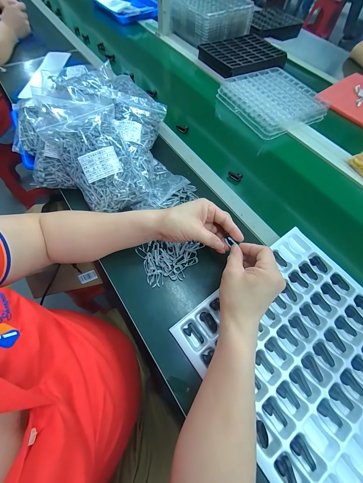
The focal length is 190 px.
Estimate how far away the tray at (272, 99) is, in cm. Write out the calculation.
Edges: (216, 94), (328, 108)
Physical size ≈ 36.3 cm
Size in the image = √((328 − 216)² + (108 − 94)²) = 113 px
Distance from the camera = focal length × physical size ÷ size in the image = 190 × 36.3 ÷ 113 = 61.0 cm
